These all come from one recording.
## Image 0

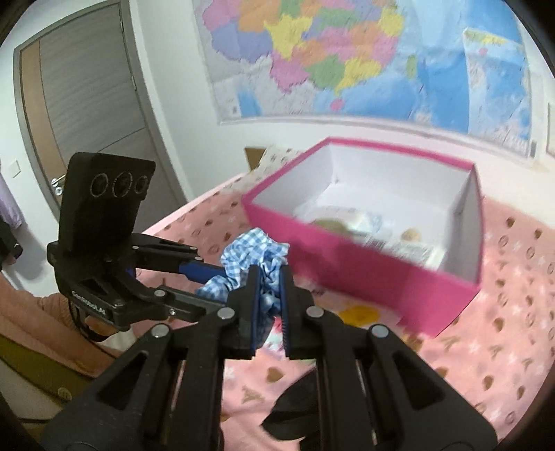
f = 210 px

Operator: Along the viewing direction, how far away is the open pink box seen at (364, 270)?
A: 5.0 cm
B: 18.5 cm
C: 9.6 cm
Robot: B
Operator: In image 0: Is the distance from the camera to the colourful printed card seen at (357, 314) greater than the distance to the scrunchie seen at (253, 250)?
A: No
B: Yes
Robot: B
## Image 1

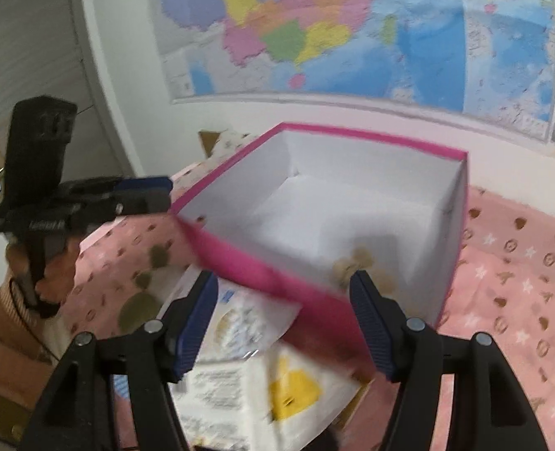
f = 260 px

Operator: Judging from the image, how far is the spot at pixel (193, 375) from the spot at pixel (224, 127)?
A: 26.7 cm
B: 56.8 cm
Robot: B
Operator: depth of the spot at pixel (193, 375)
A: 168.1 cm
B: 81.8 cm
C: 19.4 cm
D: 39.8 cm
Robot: C
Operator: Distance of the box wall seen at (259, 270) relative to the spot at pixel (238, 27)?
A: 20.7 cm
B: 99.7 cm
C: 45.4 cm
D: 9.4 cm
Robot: C
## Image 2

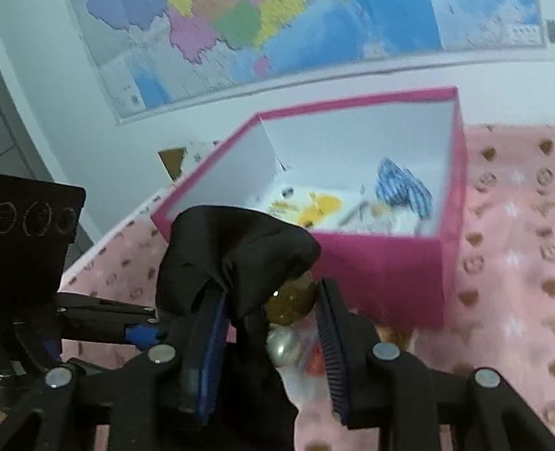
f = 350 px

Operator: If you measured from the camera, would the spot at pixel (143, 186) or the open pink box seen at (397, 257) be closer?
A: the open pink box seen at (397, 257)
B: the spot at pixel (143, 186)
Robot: A
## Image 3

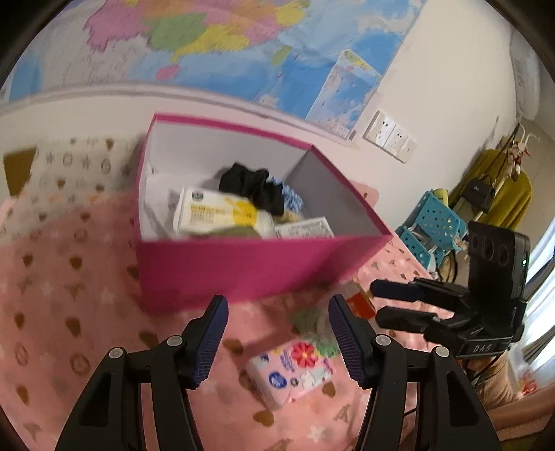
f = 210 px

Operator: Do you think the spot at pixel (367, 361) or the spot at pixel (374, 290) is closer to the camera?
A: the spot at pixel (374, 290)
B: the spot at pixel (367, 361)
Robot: B
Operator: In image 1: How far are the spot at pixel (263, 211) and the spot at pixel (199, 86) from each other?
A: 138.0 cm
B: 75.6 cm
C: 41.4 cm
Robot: C
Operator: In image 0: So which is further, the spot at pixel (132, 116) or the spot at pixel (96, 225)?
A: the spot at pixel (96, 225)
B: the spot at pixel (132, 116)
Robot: B
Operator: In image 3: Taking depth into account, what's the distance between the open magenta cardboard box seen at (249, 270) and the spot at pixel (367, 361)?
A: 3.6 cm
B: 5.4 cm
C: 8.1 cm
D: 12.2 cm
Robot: D
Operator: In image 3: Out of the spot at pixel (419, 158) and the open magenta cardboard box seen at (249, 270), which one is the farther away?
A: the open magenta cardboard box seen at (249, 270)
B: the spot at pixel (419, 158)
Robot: B
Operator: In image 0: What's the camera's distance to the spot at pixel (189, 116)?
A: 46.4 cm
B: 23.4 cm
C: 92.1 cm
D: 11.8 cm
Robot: C
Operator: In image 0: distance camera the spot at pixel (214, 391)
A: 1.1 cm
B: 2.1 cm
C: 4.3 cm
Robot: C
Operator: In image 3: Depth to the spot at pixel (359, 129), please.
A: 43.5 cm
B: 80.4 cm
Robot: A
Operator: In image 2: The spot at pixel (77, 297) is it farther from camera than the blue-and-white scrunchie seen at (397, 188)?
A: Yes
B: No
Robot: B
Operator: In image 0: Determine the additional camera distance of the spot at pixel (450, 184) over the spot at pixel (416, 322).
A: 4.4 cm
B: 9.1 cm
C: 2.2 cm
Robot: B
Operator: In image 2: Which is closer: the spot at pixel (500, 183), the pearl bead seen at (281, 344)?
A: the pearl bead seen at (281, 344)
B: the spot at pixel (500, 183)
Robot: A
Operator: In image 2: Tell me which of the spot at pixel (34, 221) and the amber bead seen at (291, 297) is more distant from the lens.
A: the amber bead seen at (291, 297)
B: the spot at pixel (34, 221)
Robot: B
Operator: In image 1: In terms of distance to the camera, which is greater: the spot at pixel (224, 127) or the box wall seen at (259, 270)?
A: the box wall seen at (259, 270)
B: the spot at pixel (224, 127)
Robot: B
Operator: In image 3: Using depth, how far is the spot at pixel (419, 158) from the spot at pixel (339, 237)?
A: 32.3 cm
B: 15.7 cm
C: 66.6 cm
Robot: C
